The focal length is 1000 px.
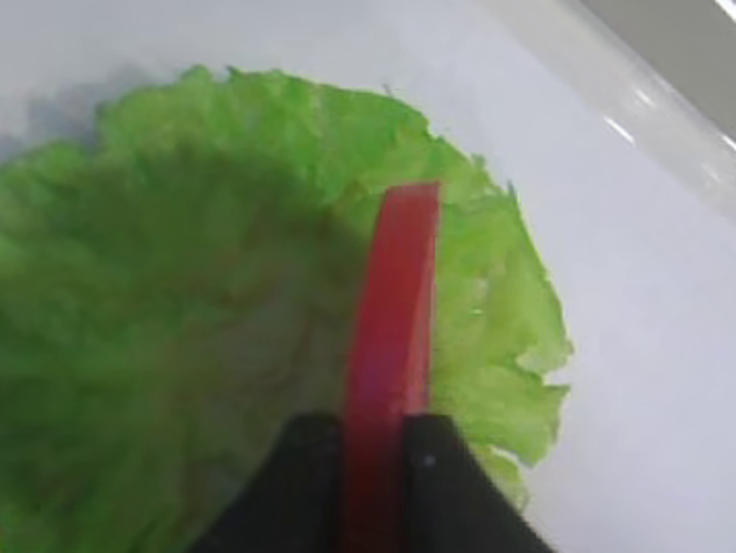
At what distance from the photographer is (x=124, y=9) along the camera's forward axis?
19.5 cm

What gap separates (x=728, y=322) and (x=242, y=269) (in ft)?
0.386

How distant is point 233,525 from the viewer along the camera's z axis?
0.090m

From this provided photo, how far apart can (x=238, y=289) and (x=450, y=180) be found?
45mm

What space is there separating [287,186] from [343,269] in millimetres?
19

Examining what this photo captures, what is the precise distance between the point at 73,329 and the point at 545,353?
3.47 inches

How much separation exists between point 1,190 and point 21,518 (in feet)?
0.186

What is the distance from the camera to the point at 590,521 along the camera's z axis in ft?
0.744

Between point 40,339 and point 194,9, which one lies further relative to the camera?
point 194,9

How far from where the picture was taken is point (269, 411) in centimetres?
18.7

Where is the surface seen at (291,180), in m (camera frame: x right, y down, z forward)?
(-0.014, -0.018, 0.186)

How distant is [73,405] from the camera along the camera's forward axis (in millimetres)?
178

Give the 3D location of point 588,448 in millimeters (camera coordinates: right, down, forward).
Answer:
(50, 39, 226)

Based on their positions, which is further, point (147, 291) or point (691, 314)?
point (691, 314)

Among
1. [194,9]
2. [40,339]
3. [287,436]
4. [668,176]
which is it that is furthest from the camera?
[668,176]

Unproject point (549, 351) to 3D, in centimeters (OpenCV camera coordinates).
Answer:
(3.5, 1.5, 19.4)

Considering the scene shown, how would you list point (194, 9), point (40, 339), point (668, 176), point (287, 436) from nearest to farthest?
point (287, 436), point (40, 339), point (194, 9), point (668, 176)

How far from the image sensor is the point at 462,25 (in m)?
0.214

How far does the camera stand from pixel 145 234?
180 millimetres

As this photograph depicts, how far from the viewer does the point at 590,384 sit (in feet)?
0.739

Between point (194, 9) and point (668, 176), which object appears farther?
point (668, 176)

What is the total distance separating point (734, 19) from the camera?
0.205 meters
